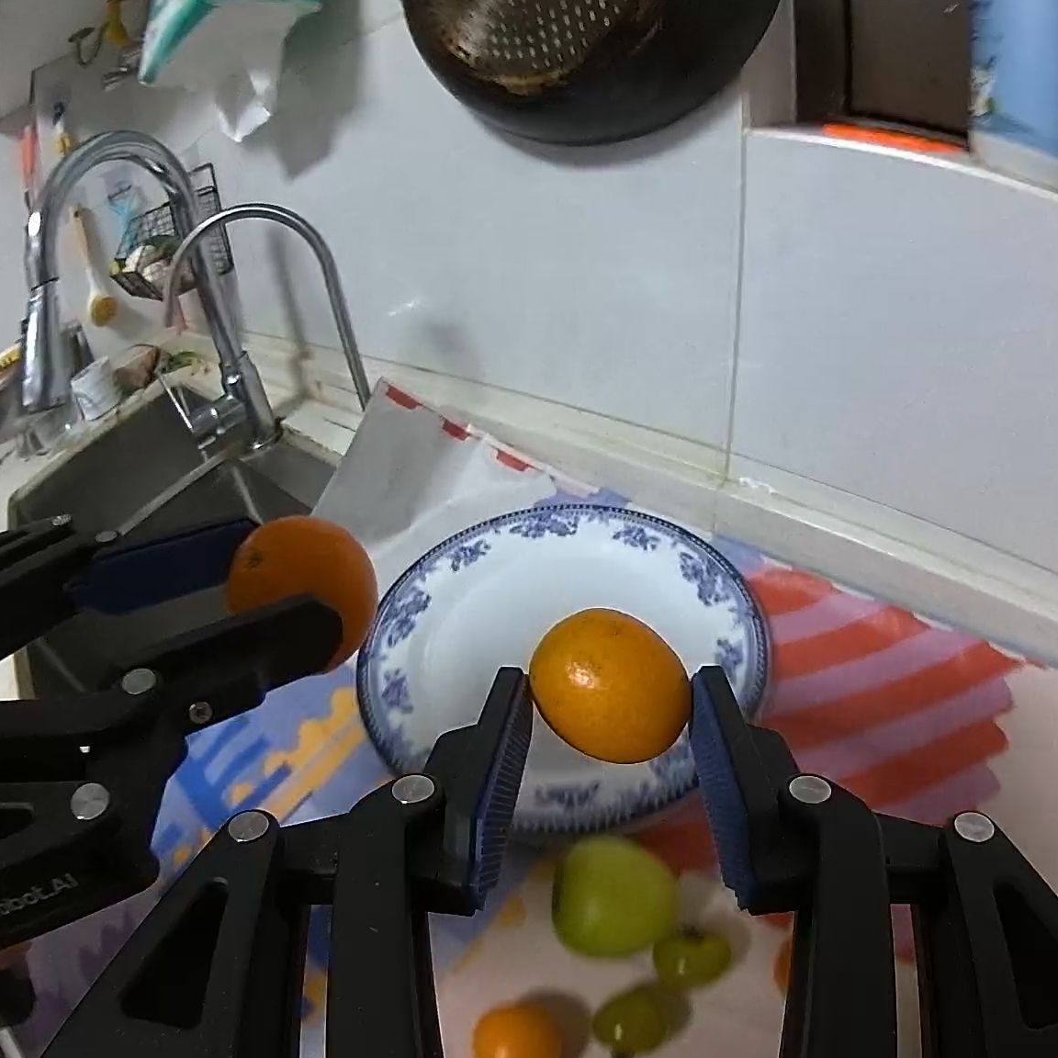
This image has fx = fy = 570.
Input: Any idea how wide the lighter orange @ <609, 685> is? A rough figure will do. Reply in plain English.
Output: About 35 mm across.
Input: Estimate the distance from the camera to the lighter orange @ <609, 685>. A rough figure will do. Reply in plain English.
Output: It's 105 mm away.
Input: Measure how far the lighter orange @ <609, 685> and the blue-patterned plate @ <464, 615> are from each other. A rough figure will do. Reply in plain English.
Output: About 230 mm, straight-line.
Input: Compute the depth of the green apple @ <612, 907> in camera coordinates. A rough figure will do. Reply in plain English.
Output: I'd say 163 mm.
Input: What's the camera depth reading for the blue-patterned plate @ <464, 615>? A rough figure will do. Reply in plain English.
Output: Its depth is about 318 mm.
